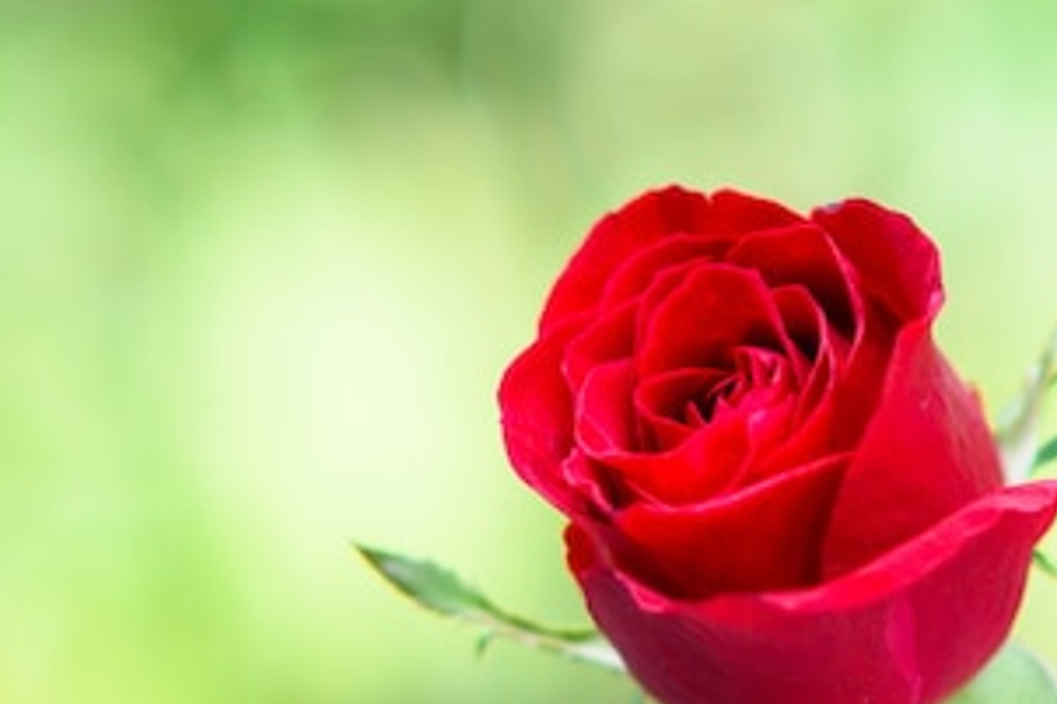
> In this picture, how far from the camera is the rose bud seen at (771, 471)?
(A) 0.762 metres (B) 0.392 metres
(B)
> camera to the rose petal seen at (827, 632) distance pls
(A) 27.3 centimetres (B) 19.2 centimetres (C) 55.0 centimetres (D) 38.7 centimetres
(D)
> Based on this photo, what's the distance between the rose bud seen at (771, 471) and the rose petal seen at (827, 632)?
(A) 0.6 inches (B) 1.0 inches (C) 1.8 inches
(A)
